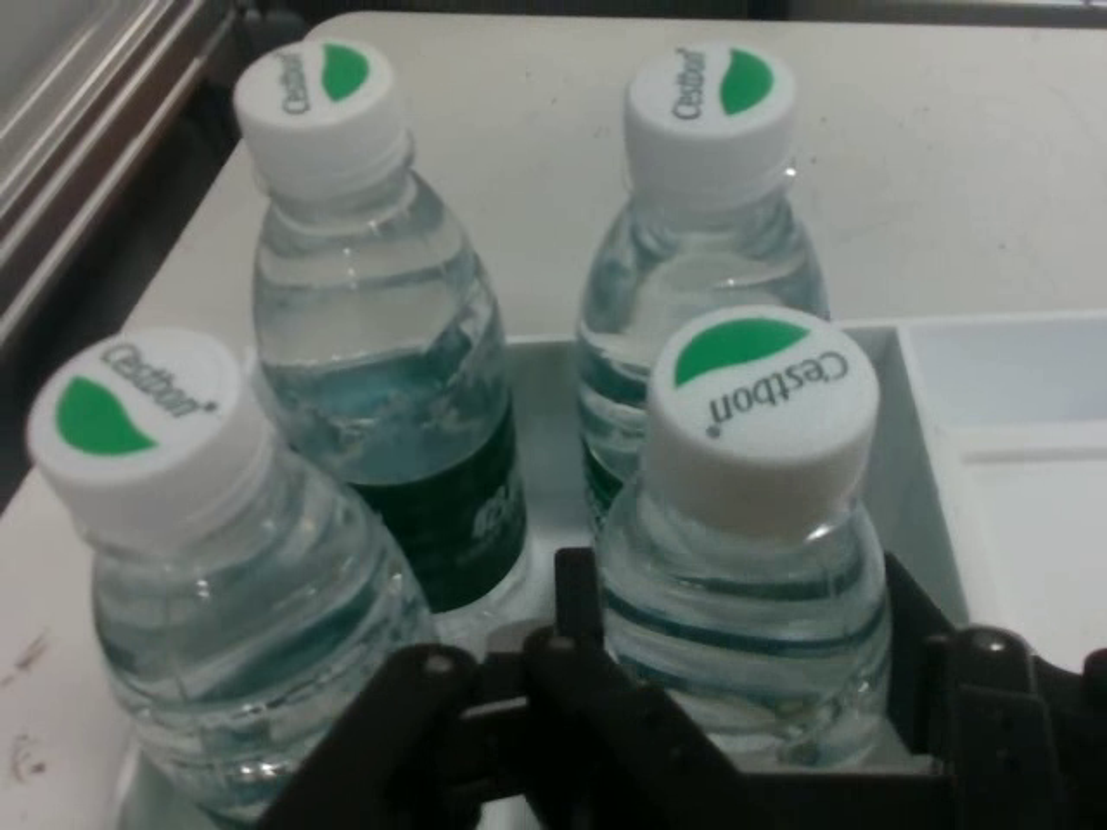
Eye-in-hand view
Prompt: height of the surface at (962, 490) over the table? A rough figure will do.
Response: approx. 79 millimeters

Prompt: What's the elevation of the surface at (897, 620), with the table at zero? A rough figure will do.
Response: approx. 153 millimeters

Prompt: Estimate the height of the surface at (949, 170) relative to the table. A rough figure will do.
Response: approx. 0 millimeters

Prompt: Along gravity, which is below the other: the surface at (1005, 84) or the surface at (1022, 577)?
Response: the surface at (1005, 84)

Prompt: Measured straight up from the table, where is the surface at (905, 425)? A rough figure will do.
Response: approx. 71 millimeters

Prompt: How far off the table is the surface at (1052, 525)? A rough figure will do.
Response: approx. 77 millimeters

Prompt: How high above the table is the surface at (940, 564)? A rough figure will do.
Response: approx. 70 millimeters

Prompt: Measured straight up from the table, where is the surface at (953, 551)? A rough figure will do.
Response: approx. 80 millimeters

